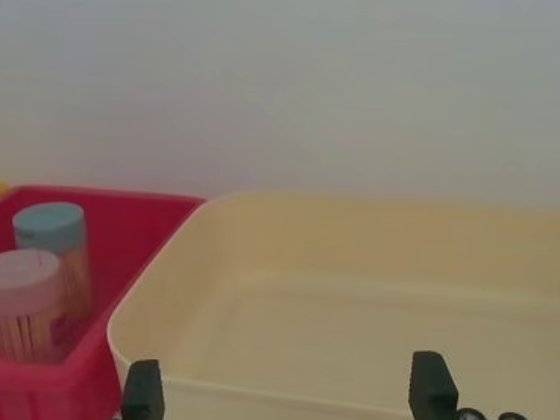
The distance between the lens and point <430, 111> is 470 millimetres.
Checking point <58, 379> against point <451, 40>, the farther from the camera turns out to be point <451, 40>.
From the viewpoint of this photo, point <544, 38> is 429 millimetres away.
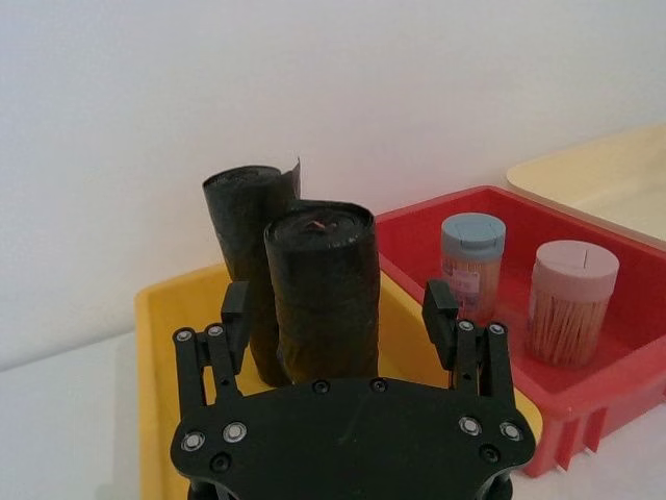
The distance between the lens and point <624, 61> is 538 millimetres.
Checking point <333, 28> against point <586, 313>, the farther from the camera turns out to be point <333, 28>.
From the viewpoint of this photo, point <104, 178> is 329 millimetres away.
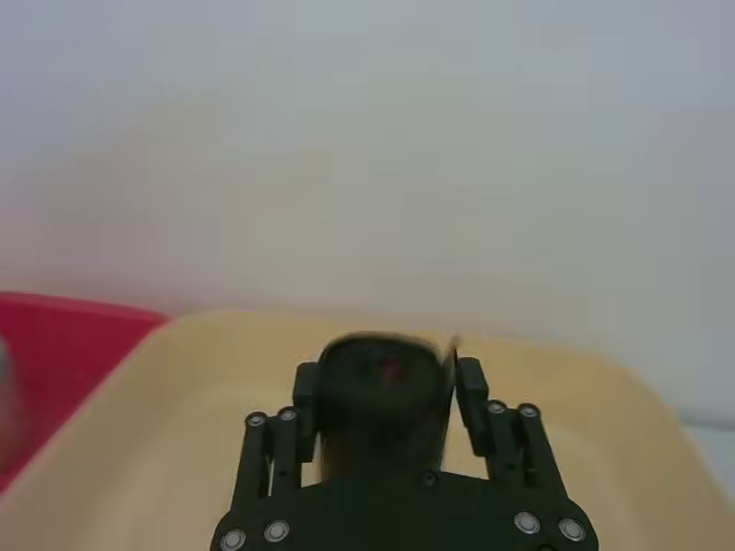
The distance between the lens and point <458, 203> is 328 millimetres.
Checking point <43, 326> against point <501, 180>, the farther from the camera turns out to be point <43, 326>.
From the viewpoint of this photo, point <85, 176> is 388 millimetres away.
